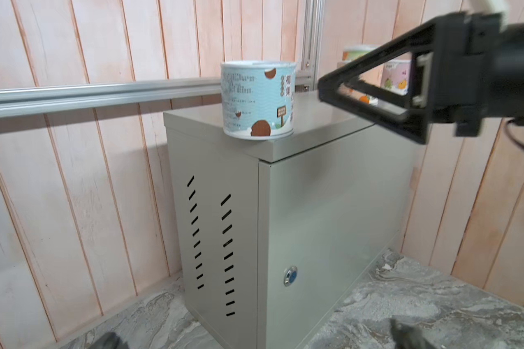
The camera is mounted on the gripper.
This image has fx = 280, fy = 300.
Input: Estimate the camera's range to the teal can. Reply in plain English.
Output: The distance from the camera to the teal can is 24.5 cm.
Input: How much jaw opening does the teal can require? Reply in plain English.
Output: For the teal can, the width is 6.9 cm.
